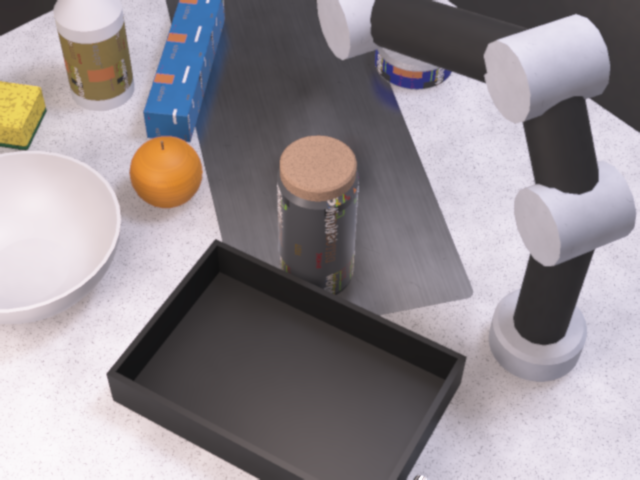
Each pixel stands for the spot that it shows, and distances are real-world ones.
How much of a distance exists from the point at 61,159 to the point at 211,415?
282 millimetres

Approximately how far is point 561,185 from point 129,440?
1.324 feet

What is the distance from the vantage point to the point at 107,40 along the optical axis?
42.11 inches

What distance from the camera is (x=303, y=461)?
2.909 feet

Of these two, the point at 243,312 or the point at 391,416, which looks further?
the point at 243,312

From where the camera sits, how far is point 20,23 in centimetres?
244.0

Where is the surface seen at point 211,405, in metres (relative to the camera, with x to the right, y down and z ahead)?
(-0.091, 0.139, 0.918)

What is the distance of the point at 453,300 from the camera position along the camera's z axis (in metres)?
0.99

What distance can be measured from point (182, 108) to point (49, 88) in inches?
6.60

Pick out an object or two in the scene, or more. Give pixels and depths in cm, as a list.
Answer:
- box (184, 69): 112.0 cm
- jar (318, 211): 88.6 cm

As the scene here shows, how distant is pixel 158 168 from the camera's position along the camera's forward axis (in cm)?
100.8

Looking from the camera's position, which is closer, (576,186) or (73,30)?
(576,186)

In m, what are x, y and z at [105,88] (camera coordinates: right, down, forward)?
(-0.218, -0.154, 1.113)

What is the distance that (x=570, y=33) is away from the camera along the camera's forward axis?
0.77 meters

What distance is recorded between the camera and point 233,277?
1.00 metres

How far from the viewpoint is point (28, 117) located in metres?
1.09

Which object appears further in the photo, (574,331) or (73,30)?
(73,30)

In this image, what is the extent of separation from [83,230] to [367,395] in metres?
0.31
